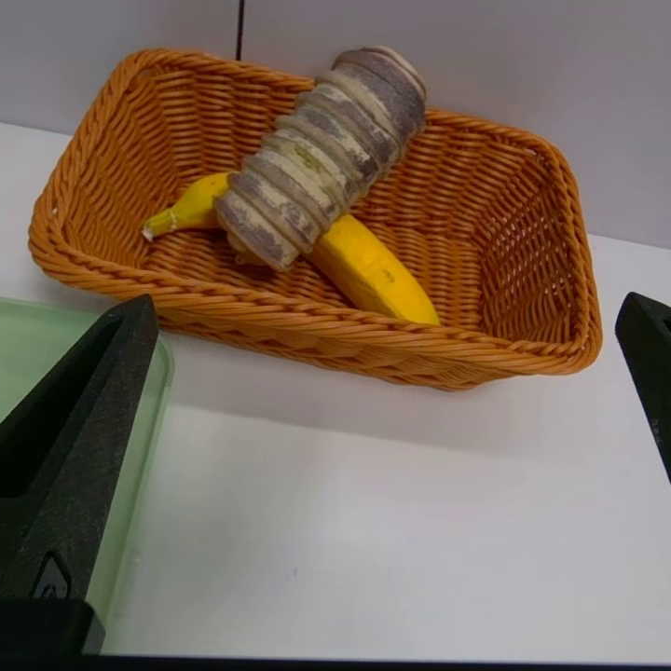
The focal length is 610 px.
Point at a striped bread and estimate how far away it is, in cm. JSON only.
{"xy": [320, 158], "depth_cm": 34.2}
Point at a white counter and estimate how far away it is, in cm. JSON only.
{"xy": [384, 522], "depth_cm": 32.5}
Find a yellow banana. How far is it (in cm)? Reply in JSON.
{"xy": [365, 270], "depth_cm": 36.3}
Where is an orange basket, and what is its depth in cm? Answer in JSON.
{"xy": [533, 270], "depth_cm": 38.0}
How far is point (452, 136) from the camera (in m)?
0.41
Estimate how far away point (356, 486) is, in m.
0.34
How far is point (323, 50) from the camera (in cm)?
38.5
